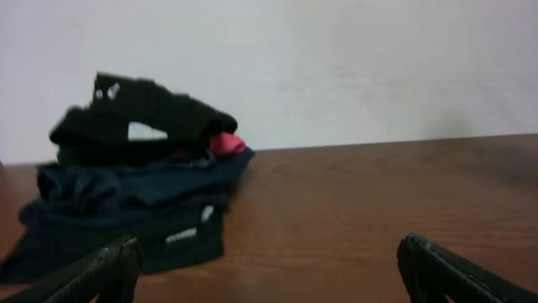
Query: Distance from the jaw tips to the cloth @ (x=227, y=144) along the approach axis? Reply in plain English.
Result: Along the tool axis, the cloth @ (x=227, y=144) sits beyond the tool tip by 31.6 centimeters.
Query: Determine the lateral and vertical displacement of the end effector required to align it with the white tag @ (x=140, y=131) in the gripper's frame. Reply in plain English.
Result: The in-plane displacement from the gripper axis to the white tag @ (x=140, y=131) amounts to 16.9 centimeters to the left and 5.9 centimeters down.
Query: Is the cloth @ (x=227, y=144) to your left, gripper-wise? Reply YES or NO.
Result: YES
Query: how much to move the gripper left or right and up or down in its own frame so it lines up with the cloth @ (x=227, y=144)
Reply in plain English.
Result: In the gripper frame, pointing the fingers straight at the cloth @ (x=227, y=144) calls for a shift of 6.9 centimeters to the left and 10.4 centimeters down.
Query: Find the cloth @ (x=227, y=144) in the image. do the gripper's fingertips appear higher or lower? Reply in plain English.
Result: The gripper's fingertips are lower in the image.
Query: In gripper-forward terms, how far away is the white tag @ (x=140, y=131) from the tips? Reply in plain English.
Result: Along the tool axis, the white tag @ (x=140, y=131) sits beyond the tool tip by 25.7 centimeters.
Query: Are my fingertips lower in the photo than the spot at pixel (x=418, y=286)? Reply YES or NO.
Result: NO.
